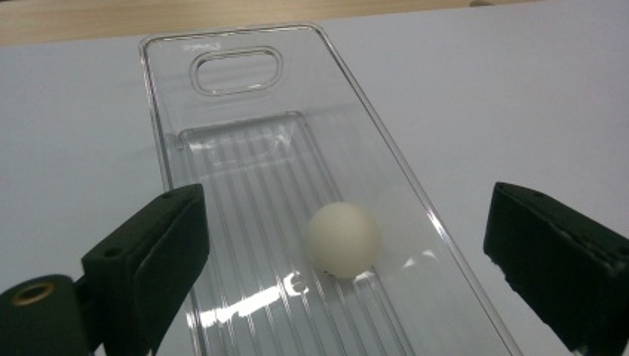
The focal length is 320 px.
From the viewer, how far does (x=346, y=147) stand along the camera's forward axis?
0.785 ft

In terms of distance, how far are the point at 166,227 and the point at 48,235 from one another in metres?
0.158

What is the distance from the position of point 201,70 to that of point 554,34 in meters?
0.394

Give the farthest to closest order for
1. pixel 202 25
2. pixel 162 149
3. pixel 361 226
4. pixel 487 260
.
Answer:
1. pixel 202 25
2. pixel 487 260
3. pixel 361 226
4. pixel 162 149

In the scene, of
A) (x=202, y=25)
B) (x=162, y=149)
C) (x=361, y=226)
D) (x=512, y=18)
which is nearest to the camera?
(x=162, y=149)

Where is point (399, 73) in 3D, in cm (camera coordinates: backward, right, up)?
(-29.3, 7.8, 9.6)

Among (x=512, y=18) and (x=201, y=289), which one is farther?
(x=512, y=18)

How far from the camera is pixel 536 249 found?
0.074 meters

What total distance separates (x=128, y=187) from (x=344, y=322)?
152 millimetres

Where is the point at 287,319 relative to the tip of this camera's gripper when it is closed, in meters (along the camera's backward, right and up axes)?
(-0.057, -0.024, -0.068)

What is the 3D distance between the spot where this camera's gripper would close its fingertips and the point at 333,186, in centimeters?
10.6

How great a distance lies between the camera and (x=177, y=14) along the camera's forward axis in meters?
0.323

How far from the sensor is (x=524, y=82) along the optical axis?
1.031ft

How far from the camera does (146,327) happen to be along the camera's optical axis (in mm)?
62

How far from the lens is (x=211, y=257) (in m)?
0.183

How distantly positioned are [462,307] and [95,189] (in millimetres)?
231

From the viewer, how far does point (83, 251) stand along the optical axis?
0.175 meters

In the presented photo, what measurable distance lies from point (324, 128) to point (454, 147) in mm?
105

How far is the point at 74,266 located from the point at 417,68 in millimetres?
299

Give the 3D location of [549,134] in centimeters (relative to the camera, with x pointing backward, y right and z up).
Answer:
(-28.0, 20.6, 3.9)

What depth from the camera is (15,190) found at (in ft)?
0.614

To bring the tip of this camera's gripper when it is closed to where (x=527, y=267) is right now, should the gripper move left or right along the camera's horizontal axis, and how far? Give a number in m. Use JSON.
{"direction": "right", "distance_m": 0.042}

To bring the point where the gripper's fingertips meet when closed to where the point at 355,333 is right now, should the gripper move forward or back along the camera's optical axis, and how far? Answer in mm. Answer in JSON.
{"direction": "forward", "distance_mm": 58}

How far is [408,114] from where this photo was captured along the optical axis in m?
0.267

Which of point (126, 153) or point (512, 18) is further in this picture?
point (512, 18)

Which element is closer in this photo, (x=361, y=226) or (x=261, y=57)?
(x=361, y=226)

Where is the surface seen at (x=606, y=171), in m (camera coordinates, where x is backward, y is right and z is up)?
(-0.266, 0.243, 0.006)
